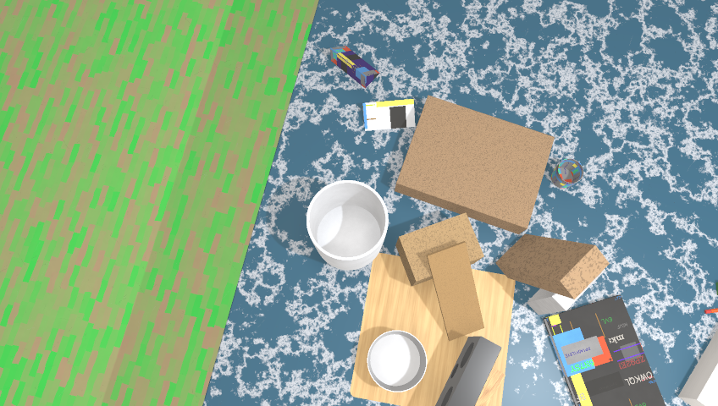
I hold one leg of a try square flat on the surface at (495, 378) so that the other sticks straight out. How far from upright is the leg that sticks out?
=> Approximately 0°.
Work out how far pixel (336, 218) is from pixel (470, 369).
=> Approximately 14.9 in.
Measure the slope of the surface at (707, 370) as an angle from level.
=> Approximately 90°.
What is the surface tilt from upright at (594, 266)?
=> Approximately 69°.
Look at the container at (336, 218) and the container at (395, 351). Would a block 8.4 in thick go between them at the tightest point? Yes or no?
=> No.
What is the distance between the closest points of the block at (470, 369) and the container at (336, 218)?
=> Approximately 8.9 in.
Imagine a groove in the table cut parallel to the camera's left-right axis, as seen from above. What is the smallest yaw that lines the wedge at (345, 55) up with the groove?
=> Approximately 41°.
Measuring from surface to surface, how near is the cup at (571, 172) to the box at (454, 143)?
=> Approximately 1.0 in.
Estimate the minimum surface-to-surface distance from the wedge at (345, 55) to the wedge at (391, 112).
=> Approximately 1.7 in.
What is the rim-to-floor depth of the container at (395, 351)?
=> Approximately 2.2 in.
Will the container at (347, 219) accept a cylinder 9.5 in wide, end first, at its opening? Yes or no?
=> No.
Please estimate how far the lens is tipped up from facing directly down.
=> Approximately 14°.
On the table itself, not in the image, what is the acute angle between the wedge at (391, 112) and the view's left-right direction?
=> Approximately 5°.
